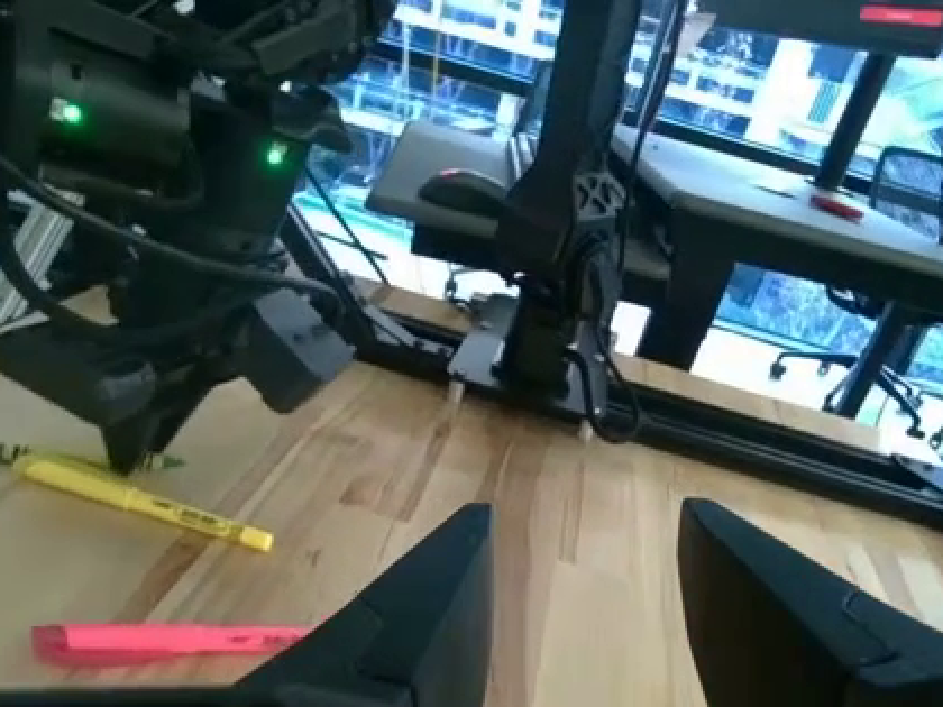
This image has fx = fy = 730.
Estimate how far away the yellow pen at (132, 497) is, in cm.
39.0
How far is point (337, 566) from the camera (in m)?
0.379
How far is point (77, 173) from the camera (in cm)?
27.8
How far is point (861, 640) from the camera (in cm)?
6.3
